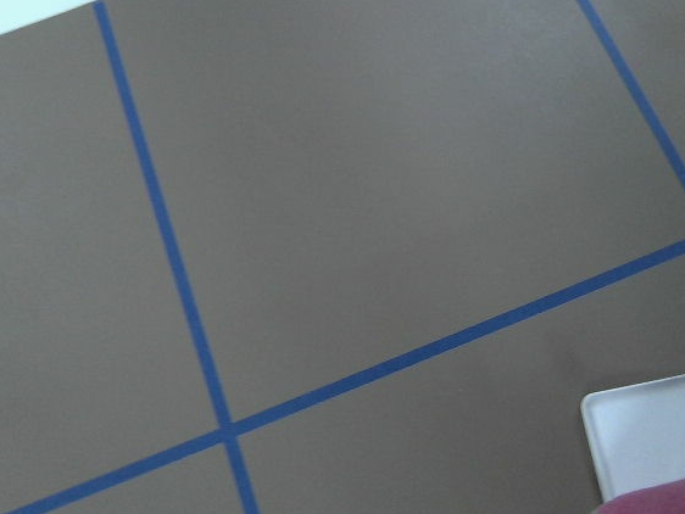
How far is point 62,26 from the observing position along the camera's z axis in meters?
0.501

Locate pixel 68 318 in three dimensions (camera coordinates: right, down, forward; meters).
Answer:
(-0.210, 0.047, 0.441)

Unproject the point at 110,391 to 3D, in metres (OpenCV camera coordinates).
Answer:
(-0.173, 0.100, 0.427)

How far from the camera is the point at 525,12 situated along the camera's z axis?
0.487m

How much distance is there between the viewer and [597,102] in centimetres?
46.5

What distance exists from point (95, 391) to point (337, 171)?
25.0cm

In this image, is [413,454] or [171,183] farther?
[171,183]

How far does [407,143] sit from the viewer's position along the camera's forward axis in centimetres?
46.4

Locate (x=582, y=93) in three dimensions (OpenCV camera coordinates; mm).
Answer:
(200, -137, 467)

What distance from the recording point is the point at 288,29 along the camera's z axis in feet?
1.615

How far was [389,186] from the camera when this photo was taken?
45.6 cm

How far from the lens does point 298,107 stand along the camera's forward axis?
47.5cm

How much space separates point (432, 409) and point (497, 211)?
162 millimetres

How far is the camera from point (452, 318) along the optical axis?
0.430 m

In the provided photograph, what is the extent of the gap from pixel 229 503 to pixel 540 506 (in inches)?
8.62

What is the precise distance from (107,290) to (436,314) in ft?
0.837

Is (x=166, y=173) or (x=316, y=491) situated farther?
(x=166, y=173)

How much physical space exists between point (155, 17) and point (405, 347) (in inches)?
14.13

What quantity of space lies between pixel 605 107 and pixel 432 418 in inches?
11.40

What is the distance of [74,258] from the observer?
45.2 centimetres

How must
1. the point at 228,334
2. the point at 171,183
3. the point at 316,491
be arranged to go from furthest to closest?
the point at 171,183 > the point at 228,334 > the point at 316,491

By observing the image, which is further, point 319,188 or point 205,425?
point 319,188

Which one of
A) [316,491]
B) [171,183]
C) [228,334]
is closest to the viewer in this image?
[316,491]
